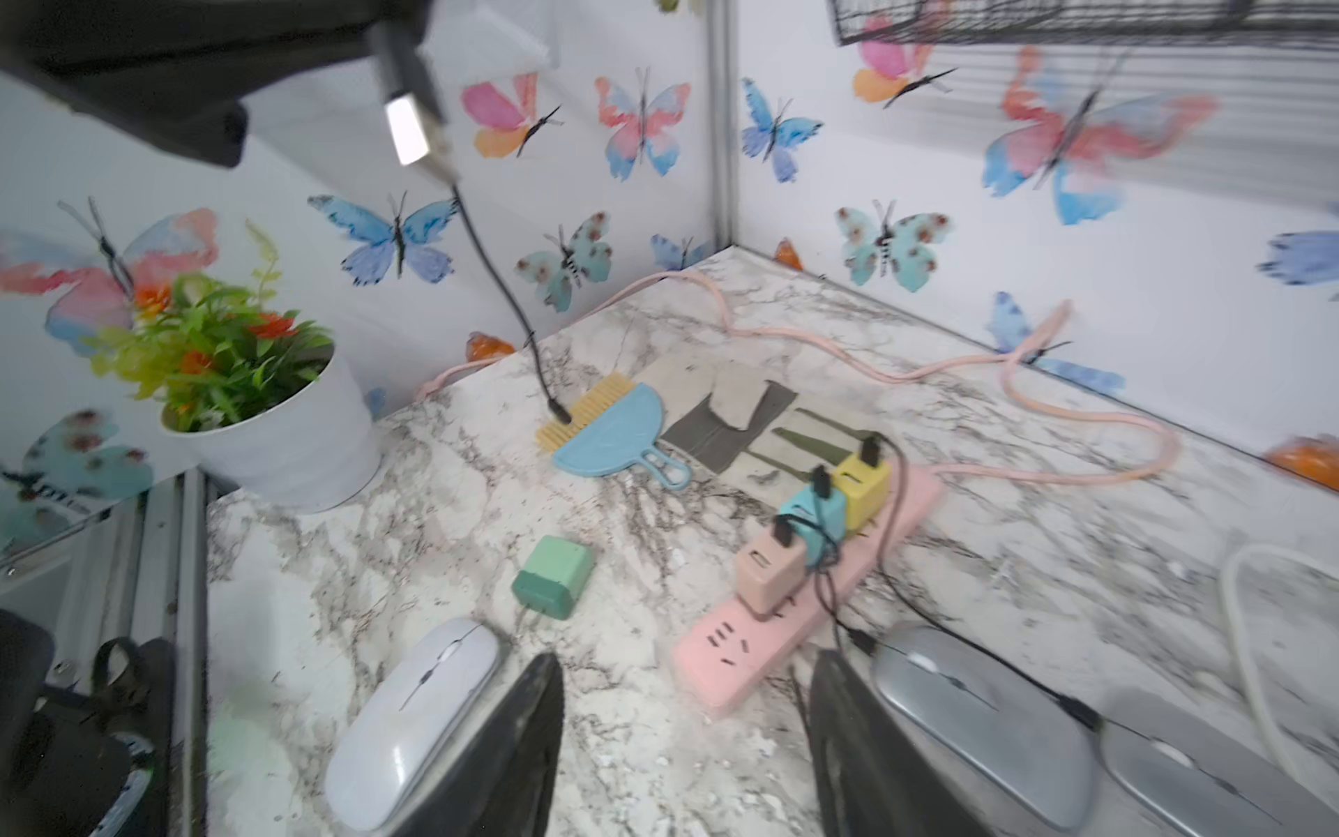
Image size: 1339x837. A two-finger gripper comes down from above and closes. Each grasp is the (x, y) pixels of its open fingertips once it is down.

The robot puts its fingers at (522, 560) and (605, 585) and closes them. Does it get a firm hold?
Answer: Yes

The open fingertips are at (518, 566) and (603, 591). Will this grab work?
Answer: Yes

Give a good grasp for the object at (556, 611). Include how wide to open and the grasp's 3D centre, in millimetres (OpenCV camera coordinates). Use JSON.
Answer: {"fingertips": [[498, 587], [604, 605]], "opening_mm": 85, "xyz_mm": [-90, 124, 344]}

